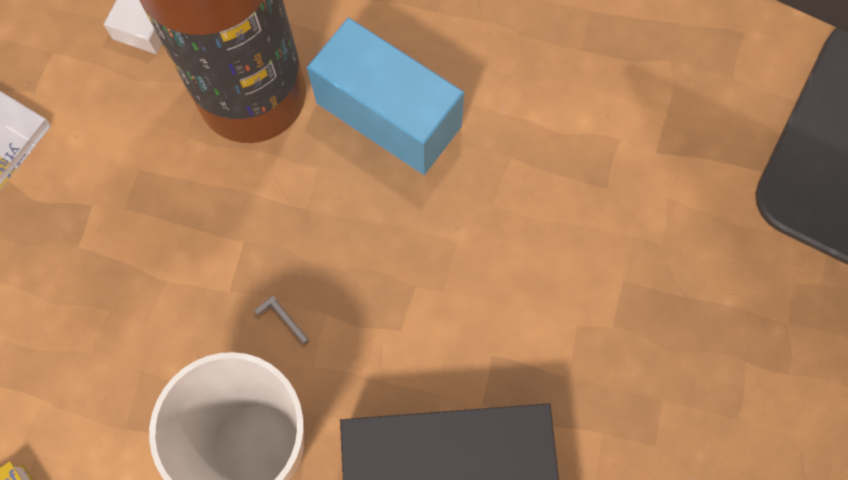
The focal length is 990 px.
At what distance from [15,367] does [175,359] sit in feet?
0.34

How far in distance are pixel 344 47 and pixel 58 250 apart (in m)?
0.23

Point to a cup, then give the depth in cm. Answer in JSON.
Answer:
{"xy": [227, 422], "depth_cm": 61.4}

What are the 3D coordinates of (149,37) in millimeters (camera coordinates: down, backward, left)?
(-138, -673, 188)

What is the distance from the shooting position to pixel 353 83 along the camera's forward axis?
624mm

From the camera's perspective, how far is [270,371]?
526mm

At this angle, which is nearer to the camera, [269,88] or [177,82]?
[269,88]

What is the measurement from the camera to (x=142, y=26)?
2.214 feet

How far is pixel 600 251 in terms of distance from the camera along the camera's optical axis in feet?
2.13

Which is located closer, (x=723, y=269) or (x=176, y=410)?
(x=176, y=410)

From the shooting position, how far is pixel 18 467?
1.981 feet

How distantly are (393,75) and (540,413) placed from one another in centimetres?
22.9

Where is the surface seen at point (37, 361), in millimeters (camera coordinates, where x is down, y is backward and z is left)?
(78, -630, 247)

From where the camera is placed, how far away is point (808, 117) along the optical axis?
26.17 inches

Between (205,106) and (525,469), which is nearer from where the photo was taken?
(525,469)

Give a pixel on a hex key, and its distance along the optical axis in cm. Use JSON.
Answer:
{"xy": [283, 316], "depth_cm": 63.2}

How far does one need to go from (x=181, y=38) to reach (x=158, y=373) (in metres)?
0.22

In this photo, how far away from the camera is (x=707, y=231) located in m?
0.65

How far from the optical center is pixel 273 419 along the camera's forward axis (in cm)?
61.4
